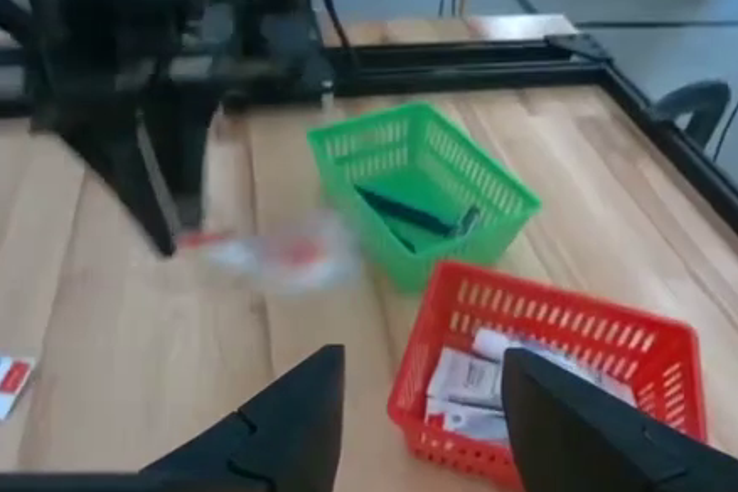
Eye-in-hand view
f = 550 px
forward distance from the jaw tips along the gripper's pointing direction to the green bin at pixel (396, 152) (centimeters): 38
